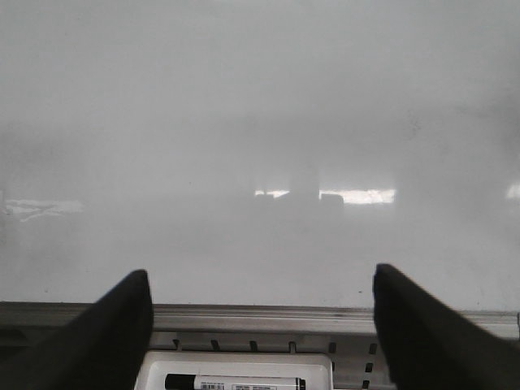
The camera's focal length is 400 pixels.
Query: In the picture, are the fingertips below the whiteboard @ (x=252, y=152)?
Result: Yes.
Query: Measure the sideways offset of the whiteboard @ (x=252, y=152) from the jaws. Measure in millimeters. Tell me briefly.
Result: Roughly 6 mm to the left for the whiteboard.
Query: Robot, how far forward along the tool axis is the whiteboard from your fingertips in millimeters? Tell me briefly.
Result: 182 mm.
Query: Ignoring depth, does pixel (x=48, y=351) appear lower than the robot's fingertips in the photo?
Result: Yes.
